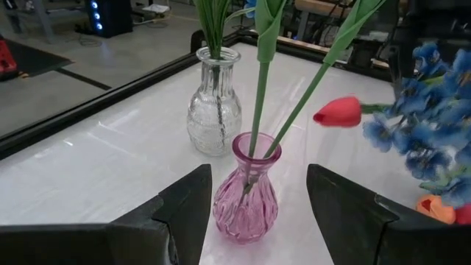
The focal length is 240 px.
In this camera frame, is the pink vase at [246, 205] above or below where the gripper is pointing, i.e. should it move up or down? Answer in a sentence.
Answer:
For the jaws to point directly at the pink vase at [246, 205], the camera frame direction is down.
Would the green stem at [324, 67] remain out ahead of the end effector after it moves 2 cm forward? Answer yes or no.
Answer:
yes
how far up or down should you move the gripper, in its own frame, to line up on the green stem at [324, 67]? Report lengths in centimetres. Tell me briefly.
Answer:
It's 4.5 cm up.
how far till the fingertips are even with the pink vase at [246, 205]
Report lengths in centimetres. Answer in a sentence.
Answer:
The approach-axis offset between the TCP and the pink vase at [246, 205] is 7.0 cm.
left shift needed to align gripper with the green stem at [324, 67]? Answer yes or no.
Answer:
no
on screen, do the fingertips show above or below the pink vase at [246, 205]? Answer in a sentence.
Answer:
In the image, the fingertips are above the pink vase at [246, 205].
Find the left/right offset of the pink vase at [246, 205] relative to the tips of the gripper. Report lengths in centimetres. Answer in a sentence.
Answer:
The side offset from the fingertips to the pink vase at [246, 205] works out to 0.4 cm to the left.
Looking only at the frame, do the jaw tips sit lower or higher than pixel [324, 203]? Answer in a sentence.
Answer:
The jaw tips are higher in the frame.
